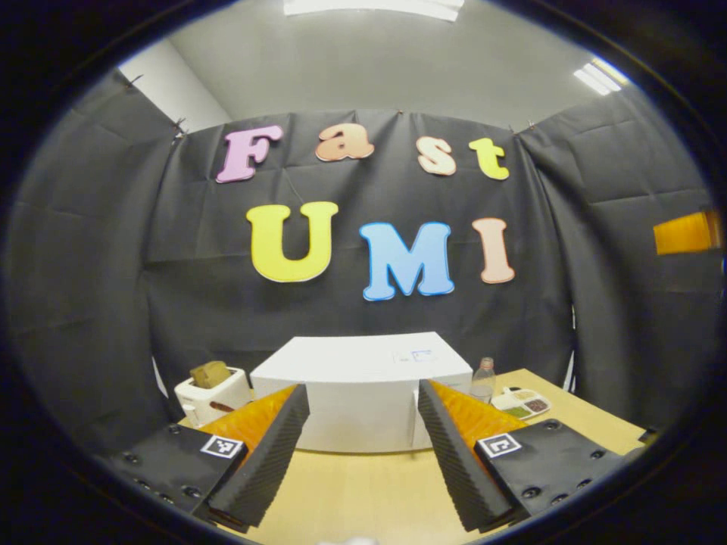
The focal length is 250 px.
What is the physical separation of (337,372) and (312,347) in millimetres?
192

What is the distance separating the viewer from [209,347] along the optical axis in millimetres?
751

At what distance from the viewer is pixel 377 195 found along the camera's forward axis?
97.1 cm

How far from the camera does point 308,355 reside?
0.549 m

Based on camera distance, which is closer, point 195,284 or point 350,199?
point 195,284

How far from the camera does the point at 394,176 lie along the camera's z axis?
995 millimetres

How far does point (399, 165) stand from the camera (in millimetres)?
1007

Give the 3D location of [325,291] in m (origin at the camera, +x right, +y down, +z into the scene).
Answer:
(-0.141, 0.078, 0.881)

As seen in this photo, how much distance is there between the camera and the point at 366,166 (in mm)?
990

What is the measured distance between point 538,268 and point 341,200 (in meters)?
0.991

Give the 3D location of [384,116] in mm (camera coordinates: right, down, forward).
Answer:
(114, -963, 1063)

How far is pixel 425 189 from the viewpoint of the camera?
1000 mm

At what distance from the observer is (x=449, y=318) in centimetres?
91.9

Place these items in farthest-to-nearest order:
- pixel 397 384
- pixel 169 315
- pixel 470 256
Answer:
pixel 470 256
pixel 169 315
pixel 397 384

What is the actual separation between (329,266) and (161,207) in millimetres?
837

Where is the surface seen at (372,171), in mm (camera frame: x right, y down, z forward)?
(42, -509, 989)

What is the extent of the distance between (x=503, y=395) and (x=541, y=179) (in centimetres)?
127.8

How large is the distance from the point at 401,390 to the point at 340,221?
73.6cm

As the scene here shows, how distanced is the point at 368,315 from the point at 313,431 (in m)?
0.542

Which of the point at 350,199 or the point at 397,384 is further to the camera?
the point at 350,199

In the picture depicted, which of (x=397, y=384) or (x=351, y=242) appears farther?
(x=351, y=242)

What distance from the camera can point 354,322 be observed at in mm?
881

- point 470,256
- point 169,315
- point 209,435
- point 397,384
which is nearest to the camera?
point 209,435
